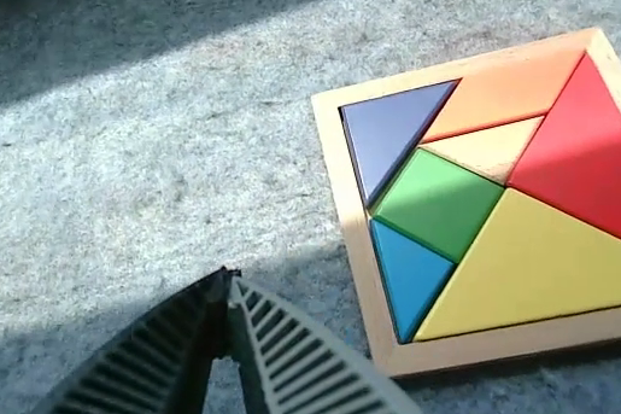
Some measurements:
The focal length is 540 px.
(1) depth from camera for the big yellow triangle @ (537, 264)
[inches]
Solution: 7.6 inches
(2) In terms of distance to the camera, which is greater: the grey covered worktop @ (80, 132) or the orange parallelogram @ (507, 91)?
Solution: the grey covered worktop
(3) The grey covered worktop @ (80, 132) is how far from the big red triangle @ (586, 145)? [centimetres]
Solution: 22.4 centimetres
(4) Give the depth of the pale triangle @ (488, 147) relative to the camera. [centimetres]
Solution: 21.7 centimetres
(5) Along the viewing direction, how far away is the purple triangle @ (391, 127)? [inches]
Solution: 9.1 inches
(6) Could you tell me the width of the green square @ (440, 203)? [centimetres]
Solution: 3.6 centimetres
